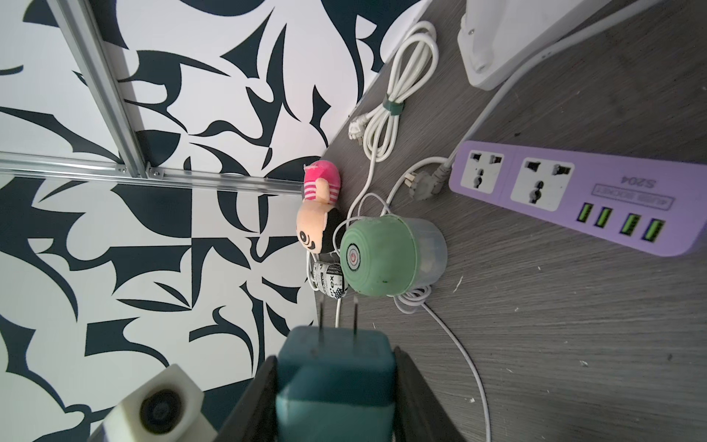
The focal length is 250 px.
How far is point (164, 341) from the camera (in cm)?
53.8
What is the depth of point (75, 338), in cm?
47.7
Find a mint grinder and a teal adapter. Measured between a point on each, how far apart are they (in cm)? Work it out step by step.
Mint grinder: at (387, 260), depth: about 24.9 cm
Teal adapter: at (337, 397), depth: about 7.6 cm
Gap across the image: about 5.0 cm
Depth gap = 24.9 - 7.6 = 17.3 cm
Distance = sqrt(gap across the image^2 + depth gap^2) = sqrt(5.0^2 + 17.3^2) = 18.0 cm
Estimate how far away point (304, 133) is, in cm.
58.6
